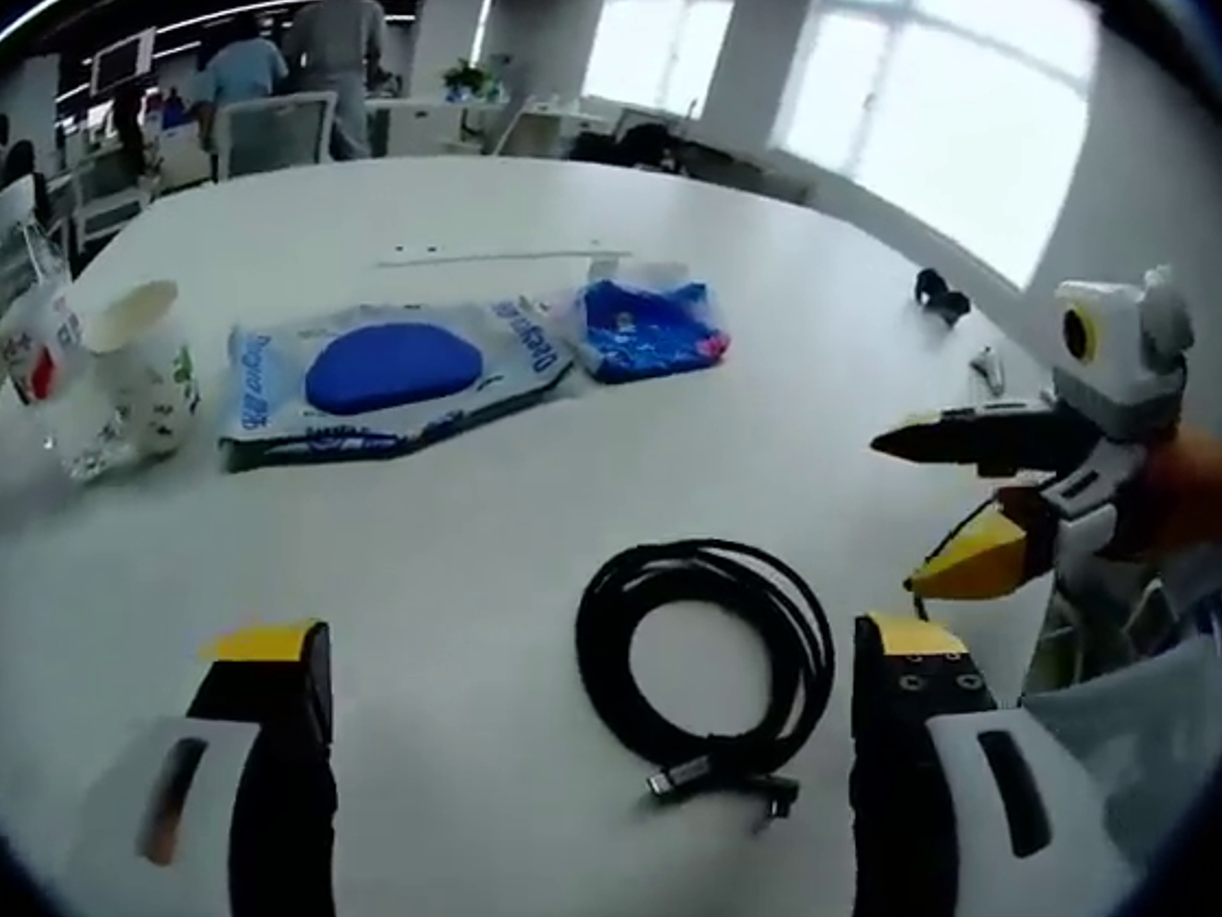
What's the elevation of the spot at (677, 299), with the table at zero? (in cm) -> 2.8 cm
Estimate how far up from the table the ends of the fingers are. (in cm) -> 5.8 cm
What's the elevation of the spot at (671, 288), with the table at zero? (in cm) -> 3.5 cm
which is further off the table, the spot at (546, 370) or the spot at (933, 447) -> the spot at (933, 447)
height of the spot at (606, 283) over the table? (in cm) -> 4.7 cm
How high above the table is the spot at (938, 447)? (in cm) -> 7.6 cm
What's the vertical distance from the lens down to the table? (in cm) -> 17.8 cm
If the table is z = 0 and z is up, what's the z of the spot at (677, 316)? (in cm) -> 1.8 cm
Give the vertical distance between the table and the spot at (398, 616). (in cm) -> 0.0 cm
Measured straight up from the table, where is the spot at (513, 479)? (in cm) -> 0.0 cm
